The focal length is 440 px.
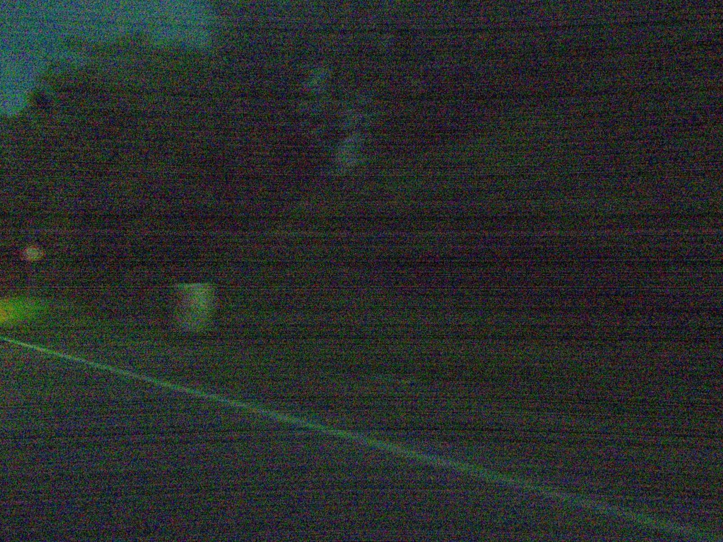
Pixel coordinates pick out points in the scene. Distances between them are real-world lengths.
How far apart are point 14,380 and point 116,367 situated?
1453 mm

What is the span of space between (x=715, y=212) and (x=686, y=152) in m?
0.81

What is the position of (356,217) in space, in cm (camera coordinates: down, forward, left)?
(-142, 1233, 12)

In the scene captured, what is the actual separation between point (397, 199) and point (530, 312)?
317 centimetres

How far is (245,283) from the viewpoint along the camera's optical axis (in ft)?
45.2

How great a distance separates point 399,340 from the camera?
25.6 ft

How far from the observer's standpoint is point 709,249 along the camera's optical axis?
4.62 metres

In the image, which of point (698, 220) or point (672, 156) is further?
point (672, 156)

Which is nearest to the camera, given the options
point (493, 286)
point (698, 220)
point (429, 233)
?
point (698, 220)

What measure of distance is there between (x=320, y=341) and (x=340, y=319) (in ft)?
2.14

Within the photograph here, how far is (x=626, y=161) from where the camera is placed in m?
6.15

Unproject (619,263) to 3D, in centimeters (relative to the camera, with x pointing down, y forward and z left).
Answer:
(-10, 591, -350)

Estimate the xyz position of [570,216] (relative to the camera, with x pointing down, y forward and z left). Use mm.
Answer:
(-700, 5883, -2808)

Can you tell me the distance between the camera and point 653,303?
22.3 feet

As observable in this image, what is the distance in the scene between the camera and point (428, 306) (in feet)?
28.2

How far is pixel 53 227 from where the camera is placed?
29.7 metres

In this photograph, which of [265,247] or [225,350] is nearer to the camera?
[225,350]

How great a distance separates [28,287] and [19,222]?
5.18 metres

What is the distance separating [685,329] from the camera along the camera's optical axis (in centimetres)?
620

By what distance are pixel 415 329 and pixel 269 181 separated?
1314 centimetres

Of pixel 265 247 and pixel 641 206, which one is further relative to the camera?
pixel 265 247

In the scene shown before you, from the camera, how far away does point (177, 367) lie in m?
8.06

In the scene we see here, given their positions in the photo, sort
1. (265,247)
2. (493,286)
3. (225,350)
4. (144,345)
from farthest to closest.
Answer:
(265,247) > (144,345) > (225,350) > (493,286)
